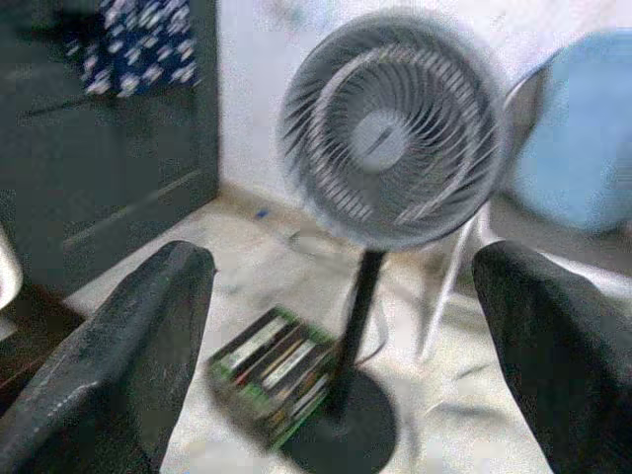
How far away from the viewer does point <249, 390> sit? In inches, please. 29.9 inches or so.
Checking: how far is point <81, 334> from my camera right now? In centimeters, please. Point <81, 334> sits about 6.2 centimeters away.
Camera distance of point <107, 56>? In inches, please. Looks like 35.7 inches.
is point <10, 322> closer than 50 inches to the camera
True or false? true
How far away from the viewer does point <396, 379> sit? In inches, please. 38.7 inches.
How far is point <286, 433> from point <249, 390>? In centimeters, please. About 13.6 centimeters, straight-line.
